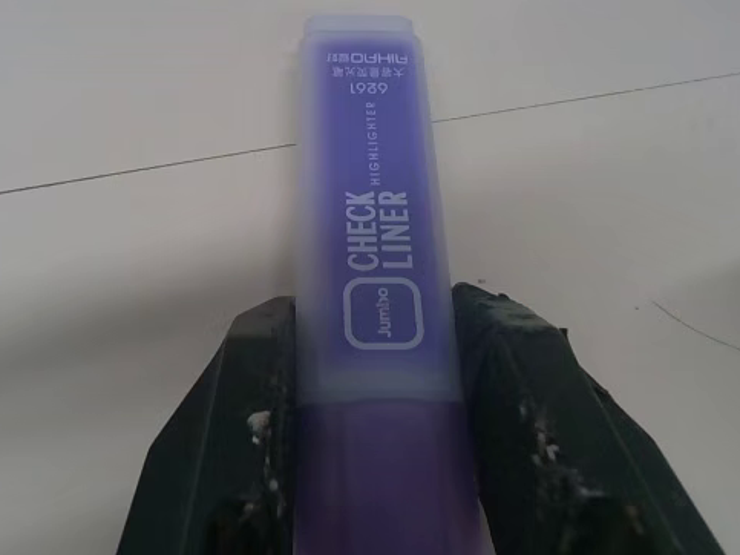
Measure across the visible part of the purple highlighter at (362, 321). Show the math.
Actual size ≈ 2.4 cm
Edge pixels: (299, 321), (452, 321)
Size in pixels = 452 − 299 = 153 px
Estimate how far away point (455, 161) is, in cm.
12.6
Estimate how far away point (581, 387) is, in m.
0.07
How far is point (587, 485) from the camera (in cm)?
6.1
